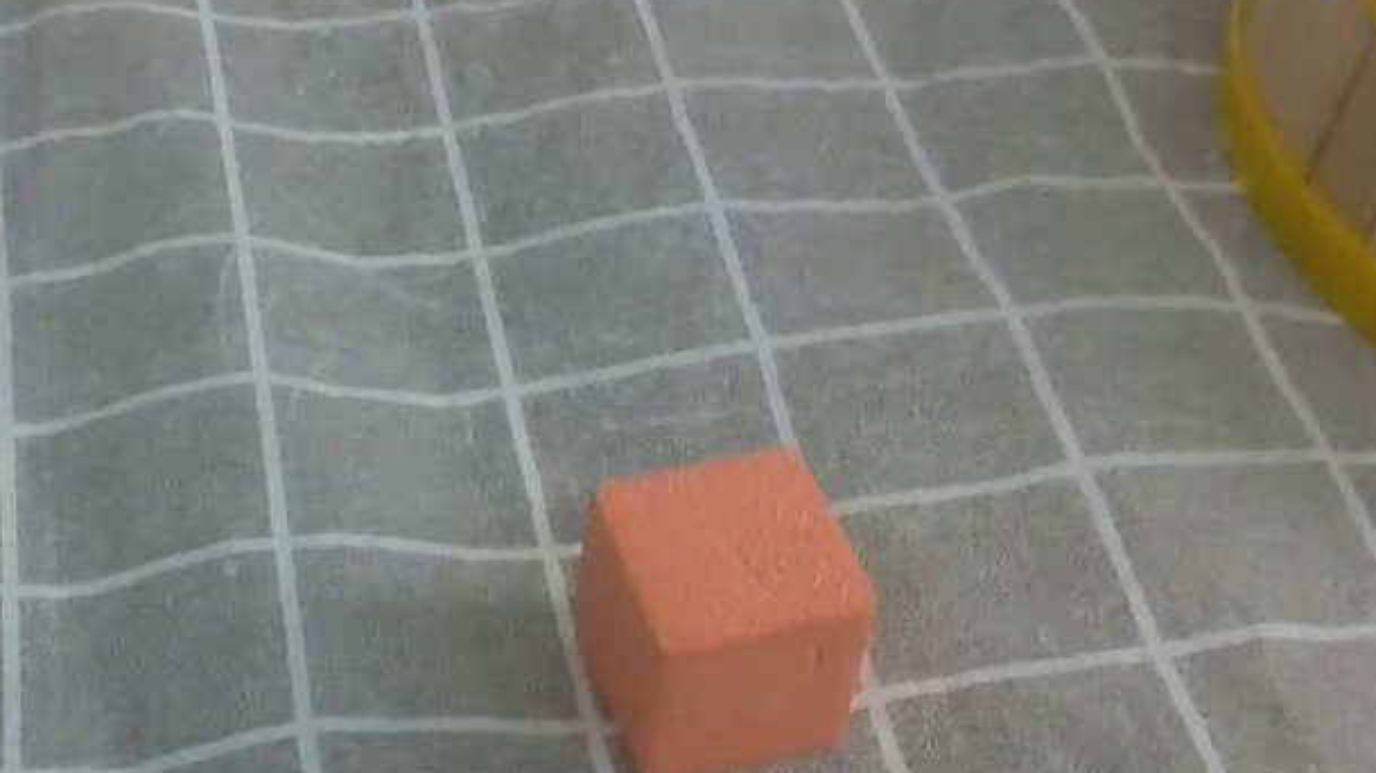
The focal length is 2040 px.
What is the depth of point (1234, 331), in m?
0.39
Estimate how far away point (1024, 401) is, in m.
0.38
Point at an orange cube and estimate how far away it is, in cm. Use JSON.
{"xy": [726, 591], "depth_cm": 31.0}
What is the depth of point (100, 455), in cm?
37.0
